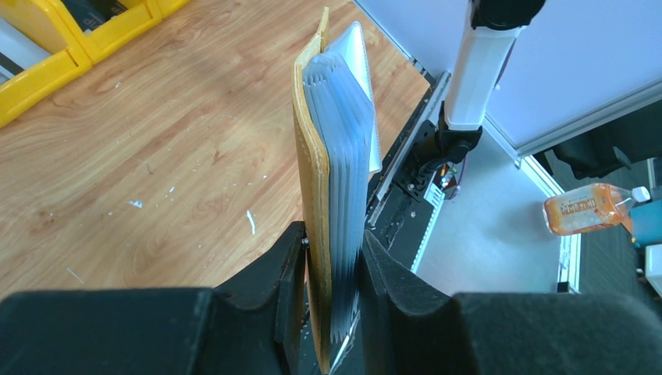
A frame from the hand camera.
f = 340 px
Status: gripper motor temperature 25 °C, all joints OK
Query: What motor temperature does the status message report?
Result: 25 °C
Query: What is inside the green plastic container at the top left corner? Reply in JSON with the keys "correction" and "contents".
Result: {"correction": "The container at the top left is yellow, not green.", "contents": "dark and whitish items that can't be made out clearly"}
Query: Which has the lower depth value, the spot at (578, 158) or the point at pixel (314, 164)?
Result: The point at pixel (314, 164)
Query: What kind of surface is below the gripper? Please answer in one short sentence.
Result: It is a tabletop with a light wood-grain finish.
Query: i need the depth for the spot at (360, 182)
Result: Approx. 95 mm
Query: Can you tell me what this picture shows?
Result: A black two-fingered gripper holds a thin bundle with a tan cover and pale bluish layers over a wood-grain table, with a white and black robot arm and a bottle of orange drink off to the right.
